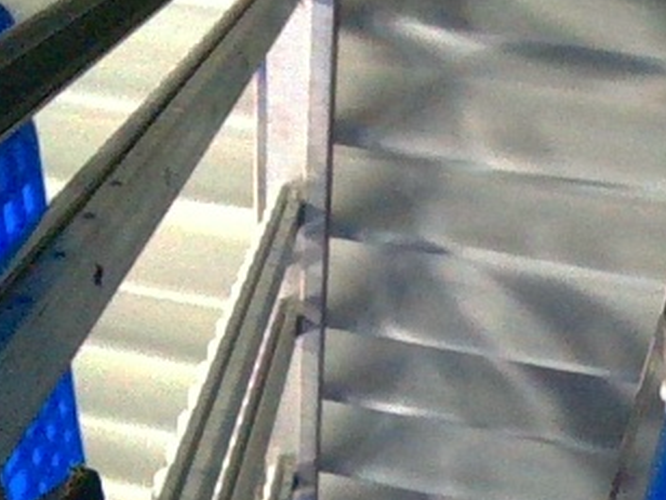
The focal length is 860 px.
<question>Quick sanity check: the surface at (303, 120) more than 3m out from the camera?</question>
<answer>no</answer>
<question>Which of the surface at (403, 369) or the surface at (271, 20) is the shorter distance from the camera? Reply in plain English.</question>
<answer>Closer: the surface at (271, 20)</answer>
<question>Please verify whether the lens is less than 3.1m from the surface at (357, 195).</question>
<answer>yes</answer>
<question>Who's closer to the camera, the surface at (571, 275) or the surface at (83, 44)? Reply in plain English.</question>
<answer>It's the surface at (83, 44).</answer>
